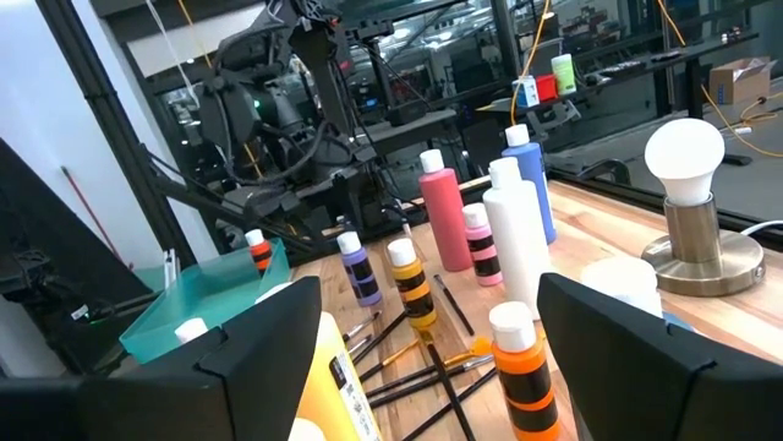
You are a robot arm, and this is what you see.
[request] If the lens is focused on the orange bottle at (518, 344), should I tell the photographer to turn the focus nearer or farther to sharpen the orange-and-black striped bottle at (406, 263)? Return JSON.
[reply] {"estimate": "farther"}
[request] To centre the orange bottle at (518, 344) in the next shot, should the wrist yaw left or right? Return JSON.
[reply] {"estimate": "right"}
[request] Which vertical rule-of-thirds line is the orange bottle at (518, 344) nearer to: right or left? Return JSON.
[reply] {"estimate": "right"}
